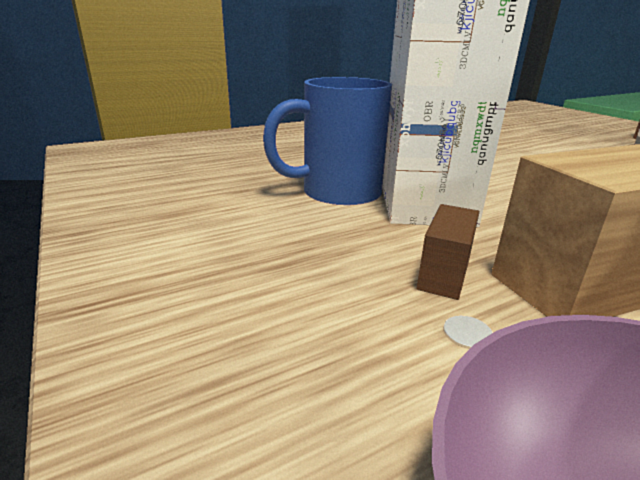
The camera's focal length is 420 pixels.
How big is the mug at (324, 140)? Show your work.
Real size ≈ 10.8 cm
Opposite edges: (319, 201), (330, 77)
Size in pixels = √((330 − 319)² + (201 − 77)²) = 124 px
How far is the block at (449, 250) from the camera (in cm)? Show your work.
Real size ≈ 2.4 cm
Opposite edges: (423, 245), (469, 255)
Size in pixels = √((469 − 423)² + (255 − 245)²) = 47 px
Distance = focal length × real size ÷ size in pixels = 420 × 2.4 ÷ 47 = 21.4 cm
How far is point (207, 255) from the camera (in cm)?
26.9
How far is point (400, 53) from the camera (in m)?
0.300
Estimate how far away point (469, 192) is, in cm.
30.1
